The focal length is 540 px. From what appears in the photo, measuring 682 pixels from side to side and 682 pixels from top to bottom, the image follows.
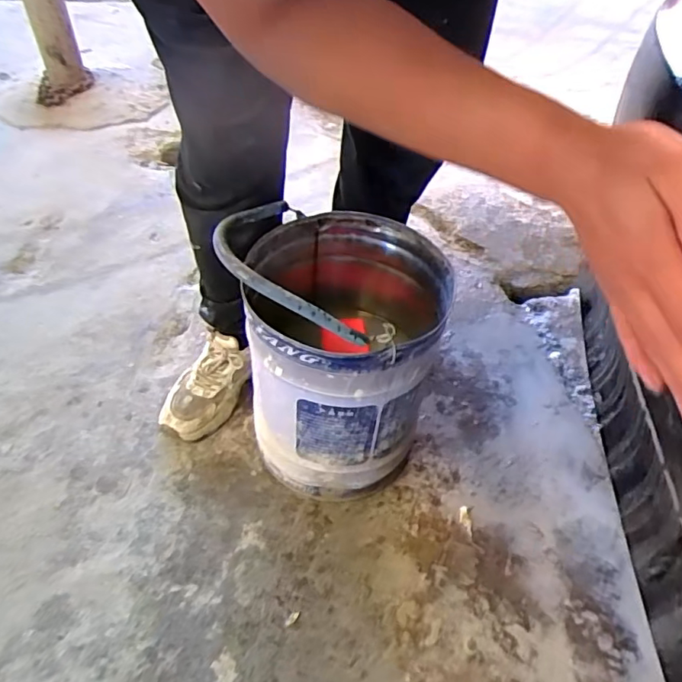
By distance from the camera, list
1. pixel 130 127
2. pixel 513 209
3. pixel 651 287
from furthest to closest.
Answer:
1. pixel 130 127
2. pixel 513 209
3. pixel 651 287

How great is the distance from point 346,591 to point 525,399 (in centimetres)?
48.7

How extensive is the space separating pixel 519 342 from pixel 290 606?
680mm

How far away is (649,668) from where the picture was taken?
711mm

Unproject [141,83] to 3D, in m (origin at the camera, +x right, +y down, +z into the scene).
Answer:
(-0.741, -0.955, 1.975)

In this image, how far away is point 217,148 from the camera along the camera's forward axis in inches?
22.77

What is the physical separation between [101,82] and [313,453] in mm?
1726

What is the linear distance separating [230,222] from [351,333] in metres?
0.194

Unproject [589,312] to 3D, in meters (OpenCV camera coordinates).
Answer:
(0.247, -0.028, 0.540)

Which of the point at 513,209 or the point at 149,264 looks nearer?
the point at 149,264

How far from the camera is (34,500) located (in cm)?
77.4

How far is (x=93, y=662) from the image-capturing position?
647 mm

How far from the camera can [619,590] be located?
0.778m

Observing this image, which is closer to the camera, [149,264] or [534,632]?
[534,632]

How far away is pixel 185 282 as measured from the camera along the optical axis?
1158 mm

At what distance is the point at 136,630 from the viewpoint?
67.6 cm

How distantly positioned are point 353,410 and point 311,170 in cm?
105.5

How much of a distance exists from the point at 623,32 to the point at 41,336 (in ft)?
8.239

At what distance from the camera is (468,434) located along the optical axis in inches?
37.04

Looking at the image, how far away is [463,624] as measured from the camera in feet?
2.367

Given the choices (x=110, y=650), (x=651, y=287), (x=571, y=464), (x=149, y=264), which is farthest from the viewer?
(x=149, y=264)

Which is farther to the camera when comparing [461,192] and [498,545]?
[461,192]

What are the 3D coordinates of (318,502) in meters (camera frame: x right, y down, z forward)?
(-0.034, 0.245, 0.816)
